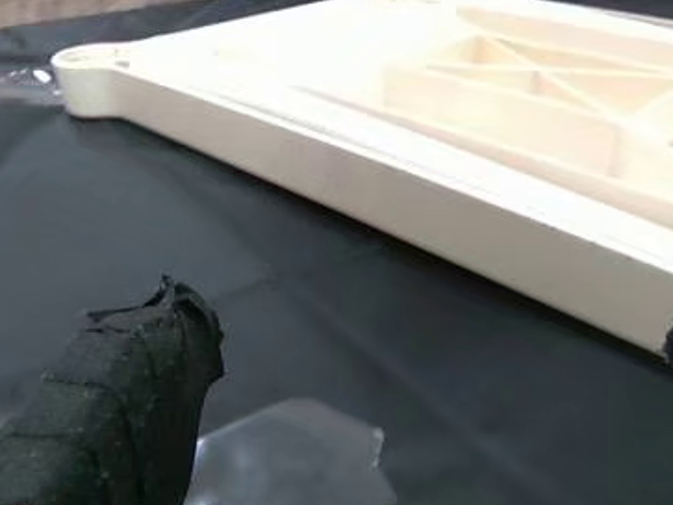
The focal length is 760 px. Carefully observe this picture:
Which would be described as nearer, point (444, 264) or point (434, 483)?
point (434, 483)

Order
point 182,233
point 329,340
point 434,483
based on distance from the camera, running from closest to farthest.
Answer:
1. point 434,483
2. point 329,340
3. point 182,233

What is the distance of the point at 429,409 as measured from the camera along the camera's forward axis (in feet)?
0.775

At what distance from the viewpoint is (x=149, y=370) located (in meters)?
0.084

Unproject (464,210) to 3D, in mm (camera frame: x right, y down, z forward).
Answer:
(51, -17, 295)

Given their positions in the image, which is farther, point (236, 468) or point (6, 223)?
point (6, 223)

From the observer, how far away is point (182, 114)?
426mm

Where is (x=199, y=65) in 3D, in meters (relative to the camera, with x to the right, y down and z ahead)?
(-0.077, -0.105, 0.432)

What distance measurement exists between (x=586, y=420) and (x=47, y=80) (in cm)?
45.6

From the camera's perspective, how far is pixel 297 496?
209mm

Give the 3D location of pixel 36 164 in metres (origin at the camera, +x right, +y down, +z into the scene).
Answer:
(-0.161, -0.048, 0.421)

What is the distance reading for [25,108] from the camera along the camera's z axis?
498 mm

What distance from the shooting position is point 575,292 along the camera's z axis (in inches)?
10.45

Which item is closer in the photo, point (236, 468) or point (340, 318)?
point (236, 468)

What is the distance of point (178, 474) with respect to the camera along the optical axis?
9.1 centimetres

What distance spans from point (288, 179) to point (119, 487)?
0.303 m

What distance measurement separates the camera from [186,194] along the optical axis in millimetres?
382

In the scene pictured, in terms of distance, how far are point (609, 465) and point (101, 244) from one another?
23.2 centimetres

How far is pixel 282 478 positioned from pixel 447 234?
0.422 feet

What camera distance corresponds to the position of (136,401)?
0.257 ft

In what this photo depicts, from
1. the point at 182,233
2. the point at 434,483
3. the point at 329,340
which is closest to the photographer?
the point at 434,483

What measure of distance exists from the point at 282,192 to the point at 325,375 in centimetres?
14.4

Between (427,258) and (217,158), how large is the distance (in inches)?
5.94
